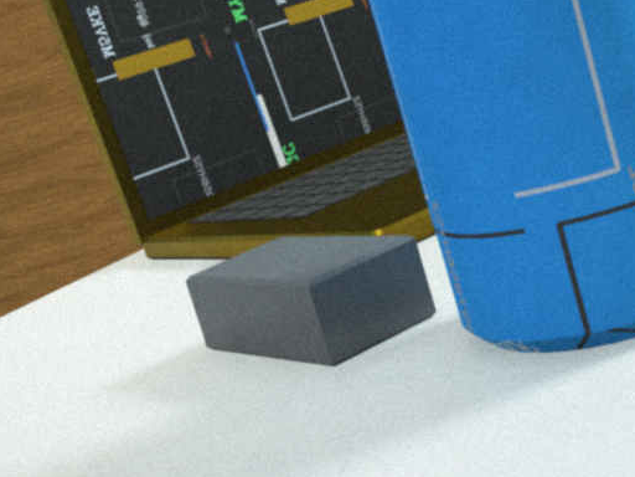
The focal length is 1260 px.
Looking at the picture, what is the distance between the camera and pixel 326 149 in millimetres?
746

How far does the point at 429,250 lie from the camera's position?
502 millimetres

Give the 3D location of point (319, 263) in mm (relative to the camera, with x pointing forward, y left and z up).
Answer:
(400, -1, -8)

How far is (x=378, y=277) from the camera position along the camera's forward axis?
39.4cm

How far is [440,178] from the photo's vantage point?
0.340 m

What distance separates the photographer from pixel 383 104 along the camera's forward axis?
0.772m

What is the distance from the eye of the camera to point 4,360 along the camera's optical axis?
1.763 ft

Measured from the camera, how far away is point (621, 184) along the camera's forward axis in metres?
0.318

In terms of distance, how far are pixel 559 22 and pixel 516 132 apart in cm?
2.9

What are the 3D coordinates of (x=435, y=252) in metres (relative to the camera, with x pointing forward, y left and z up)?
(0.494, -0.047, -0.006)

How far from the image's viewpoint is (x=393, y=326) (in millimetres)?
397

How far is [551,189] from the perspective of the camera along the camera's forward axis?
320mm

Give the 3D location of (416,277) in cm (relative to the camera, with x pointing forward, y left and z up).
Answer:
(40.2, -3.1, -1.2)
